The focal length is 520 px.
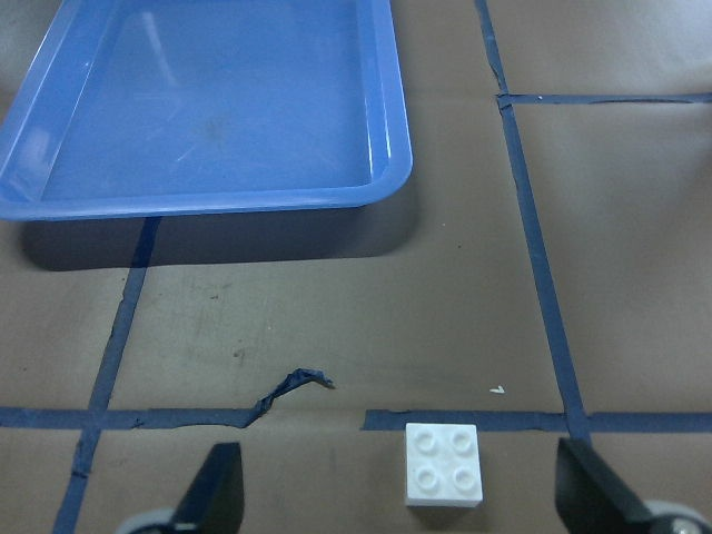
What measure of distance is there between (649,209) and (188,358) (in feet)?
0.961

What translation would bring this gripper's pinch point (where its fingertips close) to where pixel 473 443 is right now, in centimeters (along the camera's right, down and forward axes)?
(3.9, 2.1, 6.9)

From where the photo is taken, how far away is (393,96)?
0.341 meters

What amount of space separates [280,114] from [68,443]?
0.253 m

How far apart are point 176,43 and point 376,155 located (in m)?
0.221

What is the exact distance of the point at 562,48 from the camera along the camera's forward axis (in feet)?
1.386

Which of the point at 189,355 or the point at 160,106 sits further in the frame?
the point at 160,106

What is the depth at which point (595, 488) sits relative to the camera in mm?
121

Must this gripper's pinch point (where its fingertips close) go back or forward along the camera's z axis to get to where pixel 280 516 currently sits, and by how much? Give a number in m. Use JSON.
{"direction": "forward", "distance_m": 0.073}

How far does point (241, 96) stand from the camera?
395mm

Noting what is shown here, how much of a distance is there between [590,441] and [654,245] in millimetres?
135

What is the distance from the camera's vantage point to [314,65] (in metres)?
0.415

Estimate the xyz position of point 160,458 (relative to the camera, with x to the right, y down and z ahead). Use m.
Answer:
(-0.095, 0.092, 0.248)

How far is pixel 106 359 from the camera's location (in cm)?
27.7

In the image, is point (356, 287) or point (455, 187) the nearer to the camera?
point (356, 287)

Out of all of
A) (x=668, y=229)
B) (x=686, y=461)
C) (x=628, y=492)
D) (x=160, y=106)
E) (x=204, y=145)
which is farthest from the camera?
(x=160, y=106)

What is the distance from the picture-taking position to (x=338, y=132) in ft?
1.215

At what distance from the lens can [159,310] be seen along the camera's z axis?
11.51 inches

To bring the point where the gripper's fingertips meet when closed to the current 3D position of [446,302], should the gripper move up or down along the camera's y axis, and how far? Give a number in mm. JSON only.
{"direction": "up", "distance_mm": 38}

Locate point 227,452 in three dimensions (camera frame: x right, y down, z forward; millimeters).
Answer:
(-35, 49, 138)

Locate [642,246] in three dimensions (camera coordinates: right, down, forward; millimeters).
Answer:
(172, -13, 313)

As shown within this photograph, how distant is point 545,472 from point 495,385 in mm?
46

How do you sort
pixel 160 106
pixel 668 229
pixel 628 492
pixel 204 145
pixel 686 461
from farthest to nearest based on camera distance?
pixel 160 106 → pixel 204 145 → pixel 668 229 → pixel 686 461 → pixel 628 492

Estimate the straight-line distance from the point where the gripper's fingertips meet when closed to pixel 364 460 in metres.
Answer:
0.093

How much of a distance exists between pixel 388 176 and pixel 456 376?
11.9cm

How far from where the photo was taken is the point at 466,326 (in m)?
0.285

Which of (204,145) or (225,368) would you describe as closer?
(225,368)
